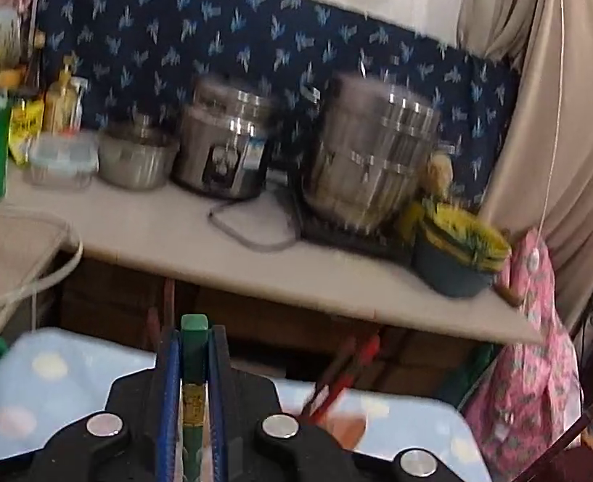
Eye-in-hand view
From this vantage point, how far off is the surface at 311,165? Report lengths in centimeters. 101.1
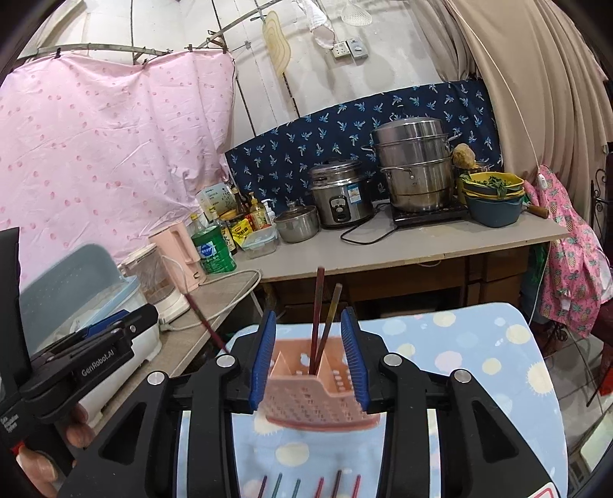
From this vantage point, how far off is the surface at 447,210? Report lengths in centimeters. 71.1
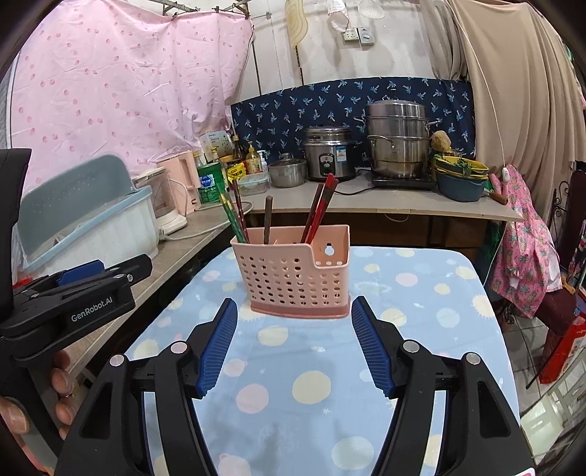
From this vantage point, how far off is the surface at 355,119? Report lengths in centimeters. 105.6
